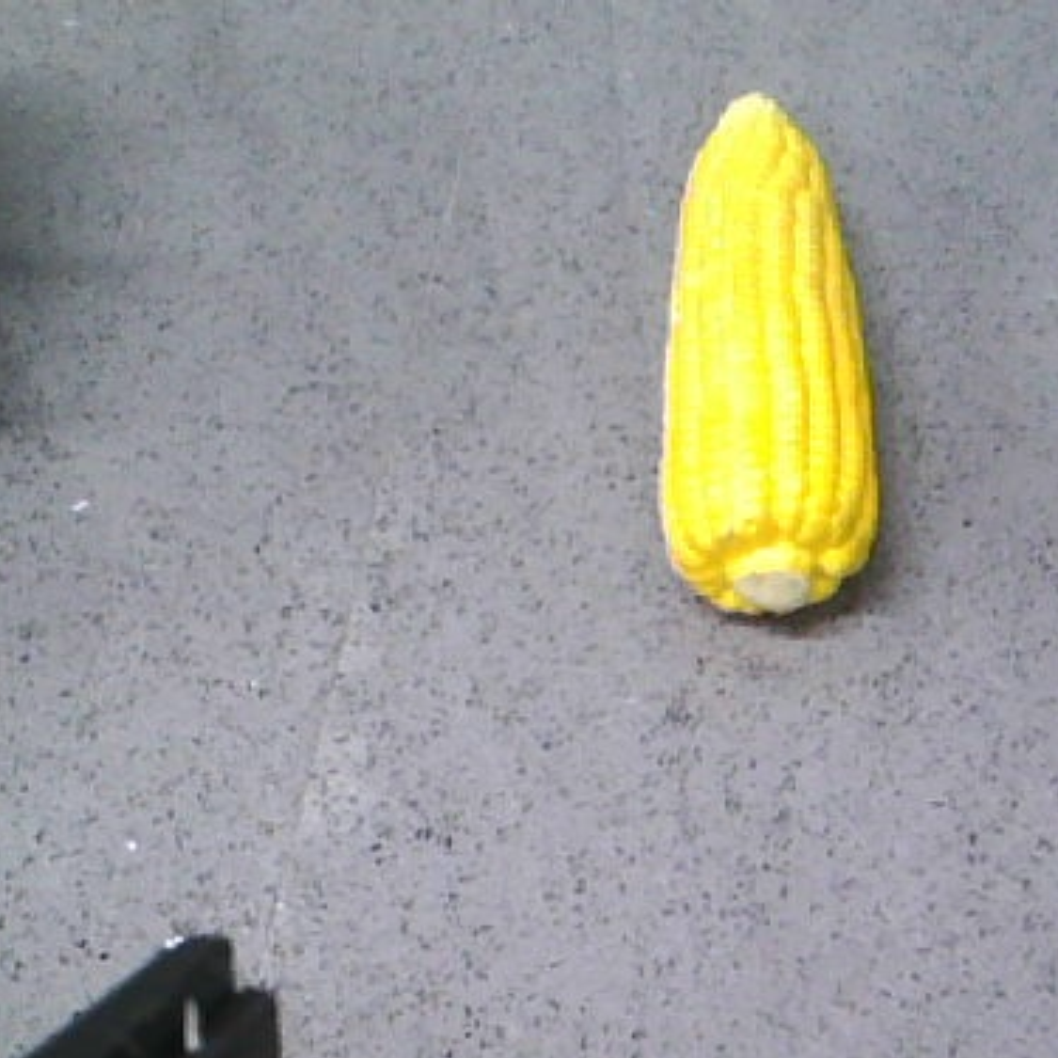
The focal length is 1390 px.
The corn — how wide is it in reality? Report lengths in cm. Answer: 4.9
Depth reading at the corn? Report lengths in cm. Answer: 32.9
